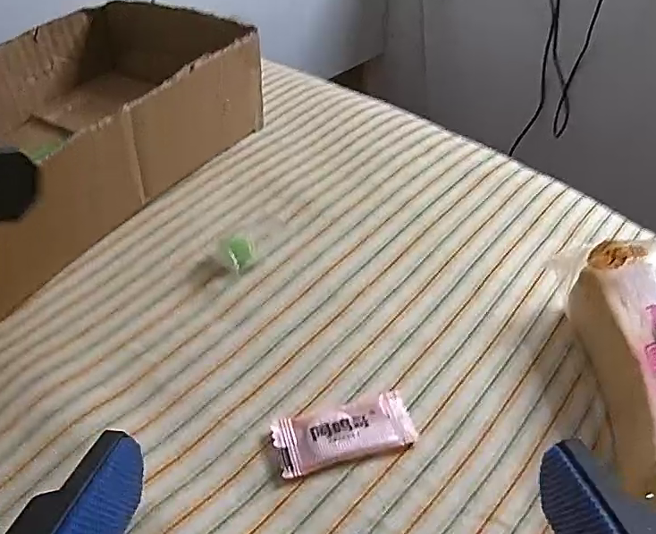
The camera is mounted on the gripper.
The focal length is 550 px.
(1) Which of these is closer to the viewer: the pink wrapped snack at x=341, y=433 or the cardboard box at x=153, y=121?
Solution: pink wrapped snack
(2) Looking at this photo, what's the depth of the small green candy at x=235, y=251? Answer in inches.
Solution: 9.4
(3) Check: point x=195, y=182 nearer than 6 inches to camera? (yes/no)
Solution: No.
